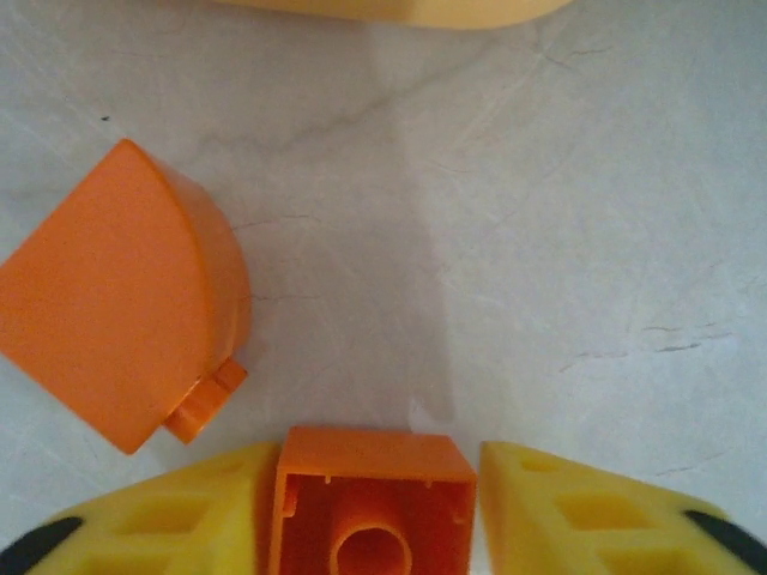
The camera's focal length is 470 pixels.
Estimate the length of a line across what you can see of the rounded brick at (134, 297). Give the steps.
Real size ~ 4.0 cm
Edges: (43, 221), (239, 385)
Apparent size = sqrt((239 - 43)**2 + (385 - 221)**2) = 256 px
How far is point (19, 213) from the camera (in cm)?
8.8
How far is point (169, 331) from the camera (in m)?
0.065
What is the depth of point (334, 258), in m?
0.094
